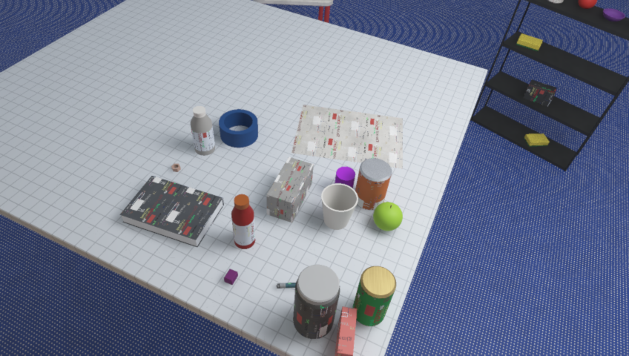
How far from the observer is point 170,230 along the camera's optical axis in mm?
973

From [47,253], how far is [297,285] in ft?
4.83

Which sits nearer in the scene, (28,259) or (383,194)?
(383,194)

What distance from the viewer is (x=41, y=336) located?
158.1 centimetres

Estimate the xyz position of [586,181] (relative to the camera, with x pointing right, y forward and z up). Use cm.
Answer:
(137.6, 228.3, -1.7)

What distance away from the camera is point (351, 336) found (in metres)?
0.79

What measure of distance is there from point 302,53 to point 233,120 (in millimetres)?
431

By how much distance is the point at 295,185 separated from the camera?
1.02 meters

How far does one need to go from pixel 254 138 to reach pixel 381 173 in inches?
14.93

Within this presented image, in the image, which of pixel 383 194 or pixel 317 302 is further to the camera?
pixel 383 194

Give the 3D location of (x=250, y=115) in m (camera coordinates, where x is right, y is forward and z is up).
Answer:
(-0.173, 1.218, 0.169)

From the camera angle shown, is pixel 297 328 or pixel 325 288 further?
pixel 297 328

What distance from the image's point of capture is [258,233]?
1.01 metres

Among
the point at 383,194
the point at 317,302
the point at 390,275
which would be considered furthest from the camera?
the point at 383,194

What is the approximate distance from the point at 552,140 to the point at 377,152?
1.68 m

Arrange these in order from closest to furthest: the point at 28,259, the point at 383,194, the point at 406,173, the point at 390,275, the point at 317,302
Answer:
the point at 317,302, the point at 390,275, the point at 383,194, the point at 406,173, the point at 28,259

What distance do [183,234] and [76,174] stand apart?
13.88 inches

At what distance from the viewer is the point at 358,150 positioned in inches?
48.05

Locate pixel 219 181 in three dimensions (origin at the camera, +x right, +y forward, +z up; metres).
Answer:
(-0.234, 1.114, -0.008)

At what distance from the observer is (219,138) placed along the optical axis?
1.22 metres

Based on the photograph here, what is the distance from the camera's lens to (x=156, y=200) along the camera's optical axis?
1.02 meters

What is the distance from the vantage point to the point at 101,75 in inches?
54.11

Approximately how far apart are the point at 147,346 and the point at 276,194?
3.096 ft
